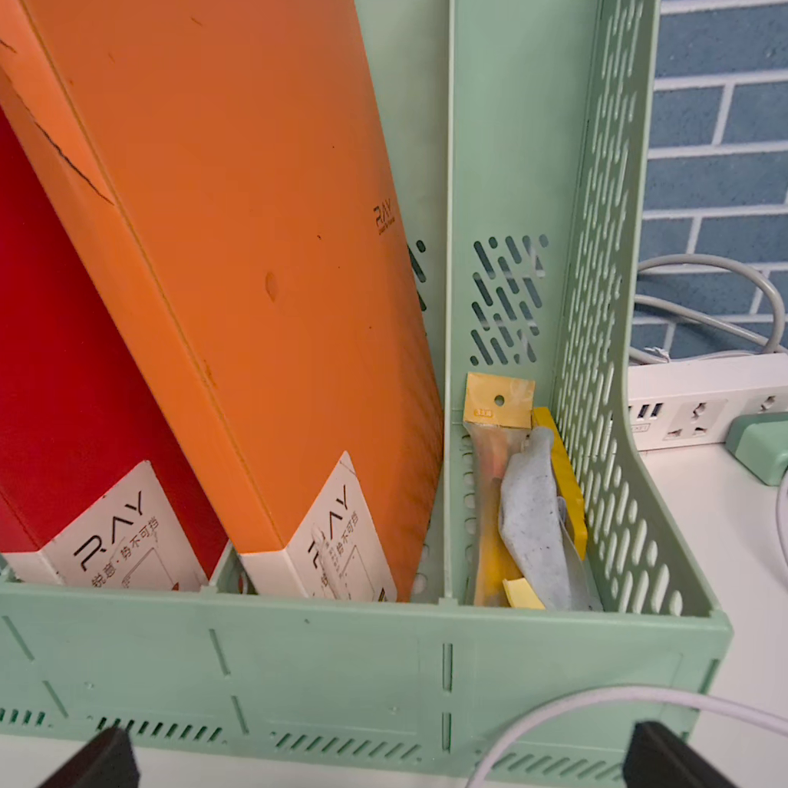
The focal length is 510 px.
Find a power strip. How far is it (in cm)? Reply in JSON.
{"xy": [686, 399], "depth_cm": 34.1}
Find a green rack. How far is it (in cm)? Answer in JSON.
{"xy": [231, 670], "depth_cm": 18.5}
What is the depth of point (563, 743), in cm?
18.3
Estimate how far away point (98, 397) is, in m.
0.203
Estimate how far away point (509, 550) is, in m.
0.267
